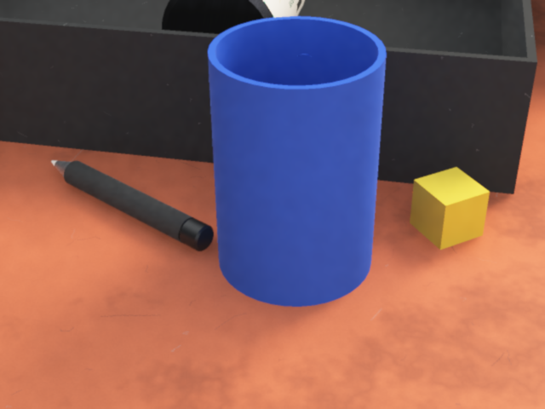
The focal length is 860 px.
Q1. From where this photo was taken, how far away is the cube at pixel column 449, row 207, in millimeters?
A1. 399 millimeters

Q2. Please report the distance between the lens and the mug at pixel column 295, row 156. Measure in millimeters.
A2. 335 millimeters

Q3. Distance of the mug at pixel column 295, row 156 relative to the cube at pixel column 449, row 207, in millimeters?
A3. 99 millimeters

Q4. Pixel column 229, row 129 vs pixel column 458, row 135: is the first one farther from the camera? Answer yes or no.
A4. no

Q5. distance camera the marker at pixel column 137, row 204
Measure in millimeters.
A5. 425 millimeters

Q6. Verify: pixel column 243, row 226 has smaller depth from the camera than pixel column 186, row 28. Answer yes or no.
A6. yes

